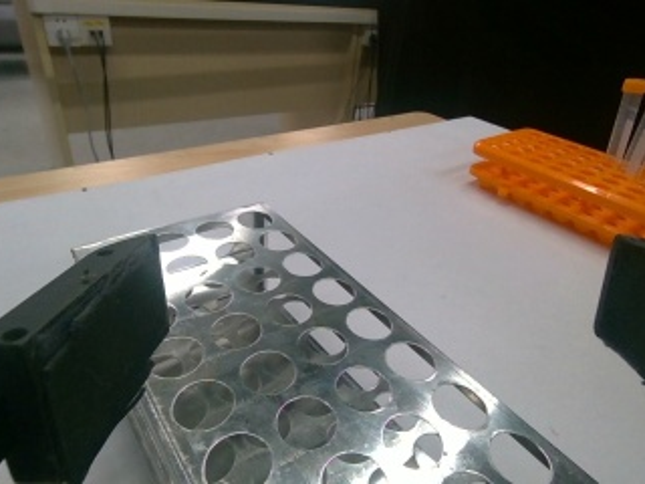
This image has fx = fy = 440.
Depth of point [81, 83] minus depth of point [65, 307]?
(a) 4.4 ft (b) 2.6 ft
a
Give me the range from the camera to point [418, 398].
0.5 ft
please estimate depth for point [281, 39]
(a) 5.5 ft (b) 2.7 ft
a
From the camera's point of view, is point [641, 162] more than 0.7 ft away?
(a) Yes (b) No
a
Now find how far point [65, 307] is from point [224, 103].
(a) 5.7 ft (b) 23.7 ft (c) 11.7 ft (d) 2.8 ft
a
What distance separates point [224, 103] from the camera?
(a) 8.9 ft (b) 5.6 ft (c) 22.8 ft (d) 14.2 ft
b
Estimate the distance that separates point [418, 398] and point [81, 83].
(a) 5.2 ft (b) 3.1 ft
a
